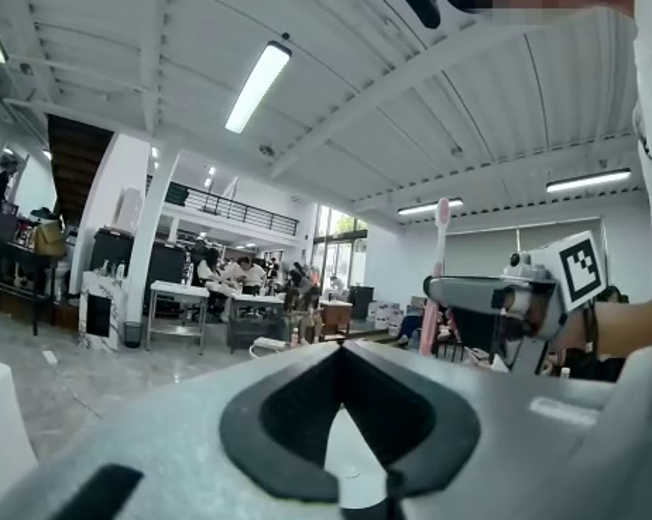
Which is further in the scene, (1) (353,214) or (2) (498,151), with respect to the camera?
(1) (353,214)

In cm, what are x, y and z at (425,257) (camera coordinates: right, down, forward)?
(234.7, -4.4, 474.6)

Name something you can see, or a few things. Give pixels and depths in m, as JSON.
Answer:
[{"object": "toothbrush", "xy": [443, 212], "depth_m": 0.240}]

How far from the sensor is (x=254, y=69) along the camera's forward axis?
3.882 ft

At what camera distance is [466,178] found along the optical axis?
257.9cm

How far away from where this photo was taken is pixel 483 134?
179.9 cm

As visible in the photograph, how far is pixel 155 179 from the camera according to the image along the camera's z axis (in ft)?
7.45

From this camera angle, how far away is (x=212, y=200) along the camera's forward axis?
20.190 feet

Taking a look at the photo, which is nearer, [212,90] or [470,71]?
[470,71]

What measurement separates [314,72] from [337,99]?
37.5cm

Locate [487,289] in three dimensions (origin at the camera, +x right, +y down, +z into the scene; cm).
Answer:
(17.0, 3.4, 19.3)

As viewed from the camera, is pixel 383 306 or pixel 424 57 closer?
pixel 424 57

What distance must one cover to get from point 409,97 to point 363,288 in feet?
14.22

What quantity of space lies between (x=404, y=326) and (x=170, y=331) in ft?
12.57

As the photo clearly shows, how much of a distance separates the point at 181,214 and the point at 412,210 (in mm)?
7230

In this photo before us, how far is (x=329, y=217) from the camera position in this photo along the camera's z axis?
543.7 cm

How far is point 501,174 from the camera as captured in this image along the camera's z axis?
2.21 meters

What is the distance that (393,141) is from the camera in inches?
90.62
